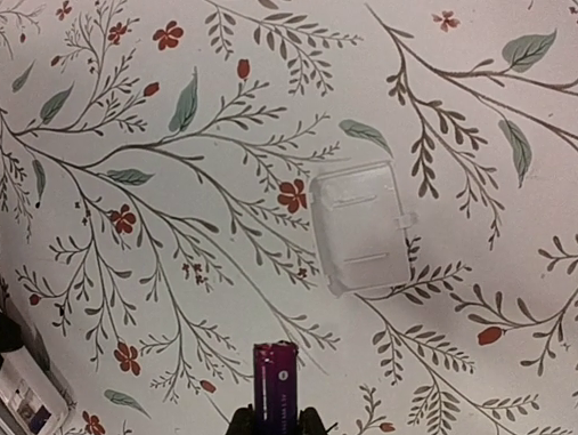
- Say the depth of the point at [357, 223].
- 15.5 centimetres.
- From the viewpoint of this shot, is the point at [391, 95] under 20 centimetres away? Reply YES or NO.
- YES.
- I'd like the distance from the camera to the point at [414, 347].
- 15.0 centimetres.
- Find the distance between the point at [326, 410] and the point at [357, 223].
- 8.4 centimetres.
